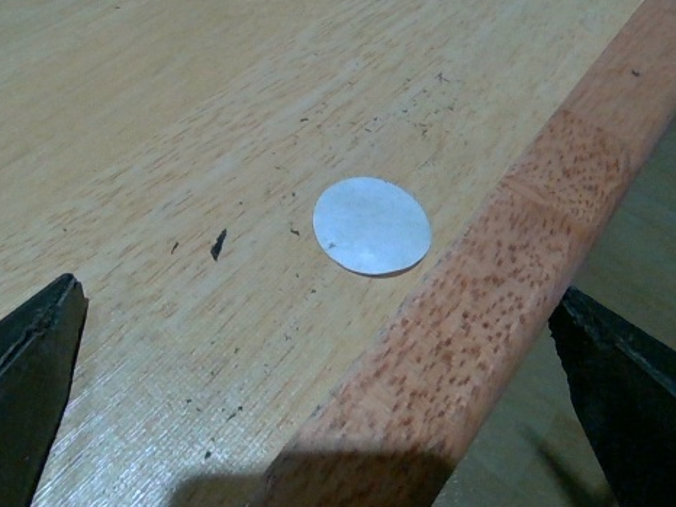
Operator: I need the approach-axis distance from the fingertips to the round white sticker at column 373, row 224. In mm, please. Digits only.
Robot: 21
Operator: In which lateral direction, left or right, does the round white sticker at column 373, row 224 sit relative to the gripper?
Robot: right
